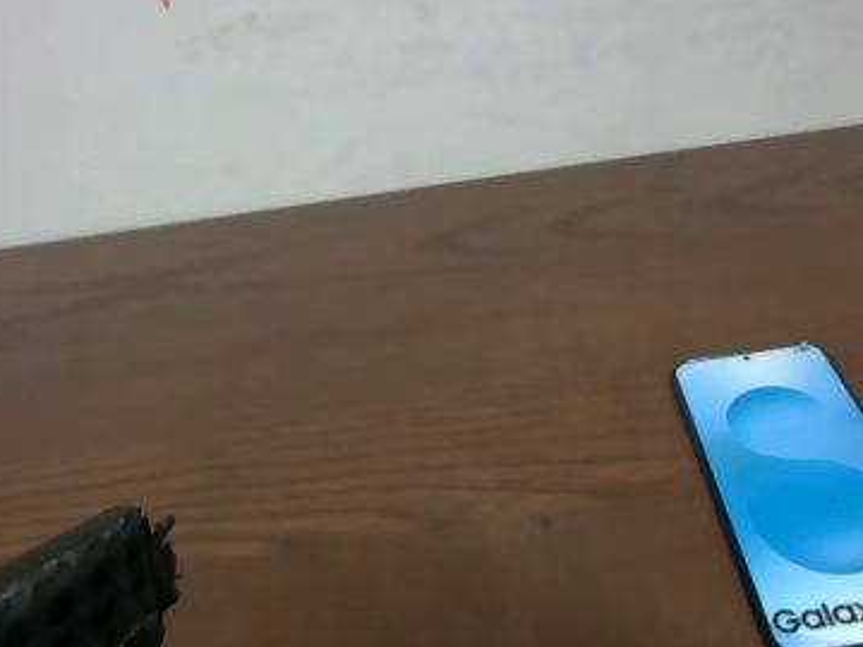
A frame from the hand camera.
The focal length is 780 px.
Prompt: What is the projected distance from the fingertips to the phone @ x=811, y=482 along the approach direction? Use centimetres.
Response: 17.2 cm.

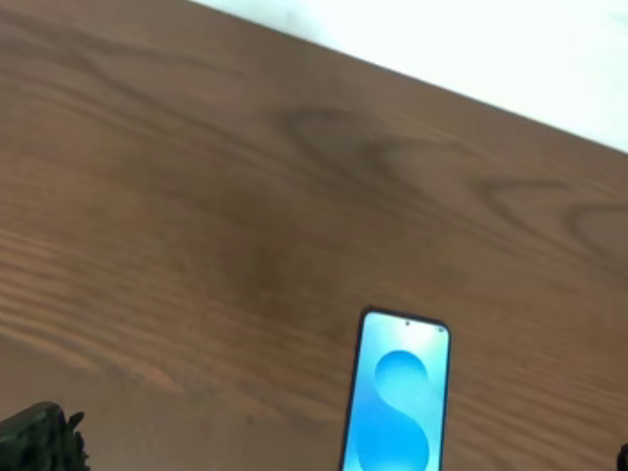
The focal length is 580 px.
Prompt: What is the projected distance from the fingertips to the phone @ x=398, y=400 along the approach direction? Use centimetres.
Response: 27.2 cm.

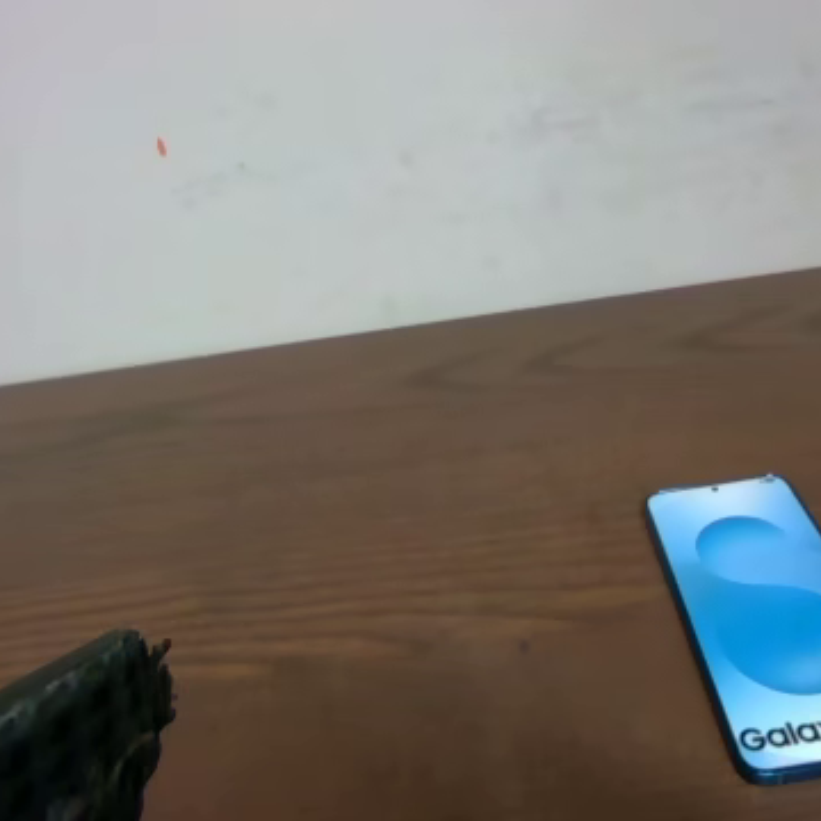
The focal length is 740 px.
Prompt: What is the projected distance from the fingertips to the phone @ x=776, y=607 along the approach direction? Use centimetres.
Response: 17.1 cm.

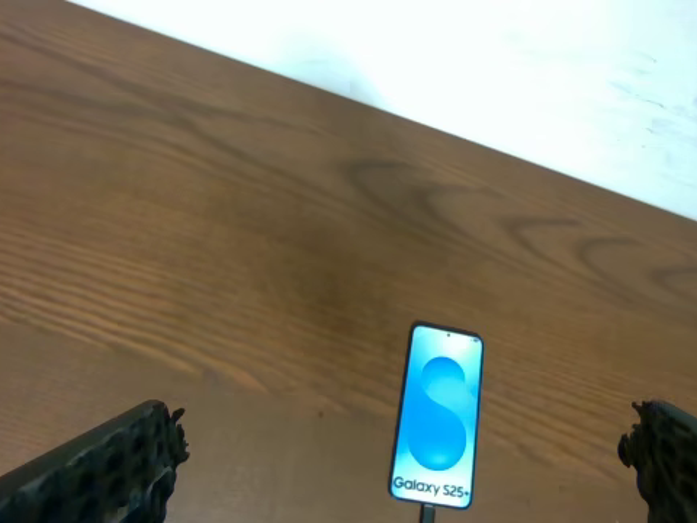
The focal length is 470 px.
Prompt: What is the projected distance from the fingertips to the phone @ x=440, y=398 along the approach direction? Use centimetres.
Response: 27.2 cm.

